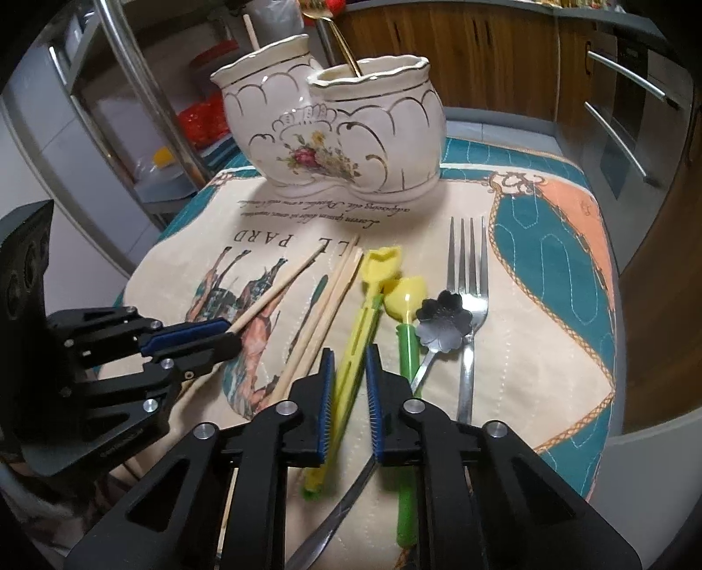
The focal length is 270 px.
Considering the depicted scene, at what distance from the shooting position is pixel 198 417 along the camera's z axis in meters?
0.130

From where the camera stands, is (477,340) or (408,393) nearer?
(408,393)

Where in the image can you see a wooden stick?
[251,30]

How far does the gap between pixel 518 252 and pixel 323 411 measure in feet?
0.463

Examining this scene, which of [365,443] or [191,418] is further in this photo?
[191,418]

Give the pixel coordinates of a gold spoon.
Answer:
(340, 42)

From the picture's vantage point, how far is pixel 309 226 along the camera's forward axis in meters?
0.198

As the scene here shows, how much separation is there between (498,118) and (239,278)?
156.9 cm

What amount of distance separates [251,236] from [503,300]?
18.8cm

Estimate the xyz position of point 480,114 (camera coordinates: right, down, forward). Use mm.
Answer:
(705, -960, 1129)

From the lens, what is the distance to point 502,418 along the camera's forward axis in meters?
0.096

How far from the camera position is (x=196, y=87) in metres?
0.522

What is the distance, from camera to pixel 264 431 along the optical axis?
0.217 feet

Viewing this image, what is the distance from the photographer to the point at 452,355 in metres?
0.120

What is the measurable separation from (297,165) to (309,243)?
0.210 feet

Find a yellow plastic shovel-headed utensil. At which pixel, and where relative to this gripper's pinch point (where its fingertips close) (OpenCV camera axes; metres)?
[363, 307], offset (0.005, -0.027, 0.014)

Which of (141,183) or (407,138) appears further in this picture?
(141,183)

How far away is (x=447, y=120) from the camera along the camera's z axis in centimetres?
124.6

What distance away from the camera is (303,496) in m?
0.096

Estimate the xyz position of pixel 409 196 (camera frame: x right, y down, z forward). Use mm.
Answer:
(42, -67, 184)
